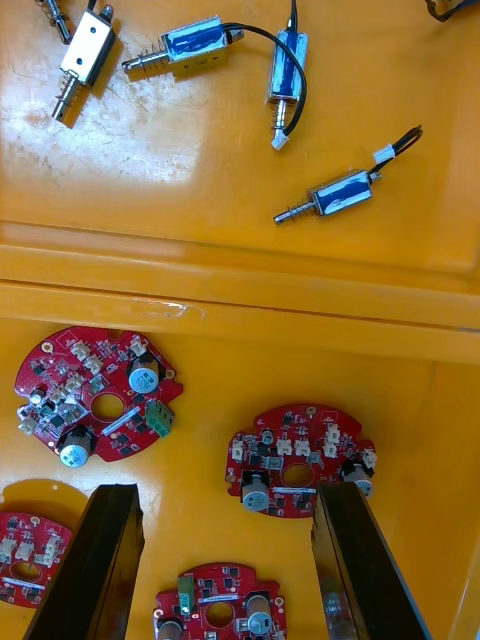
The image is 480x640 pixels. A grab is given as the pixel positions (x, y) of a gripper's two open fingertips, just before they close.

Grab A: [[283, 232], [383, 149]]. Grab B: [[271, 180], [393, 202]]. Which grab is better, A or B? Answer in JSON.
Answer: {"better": "B", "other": "blocked"}

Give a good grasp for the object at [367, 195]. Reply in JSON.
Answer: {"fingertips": [[307, 169], [329, 234]]}

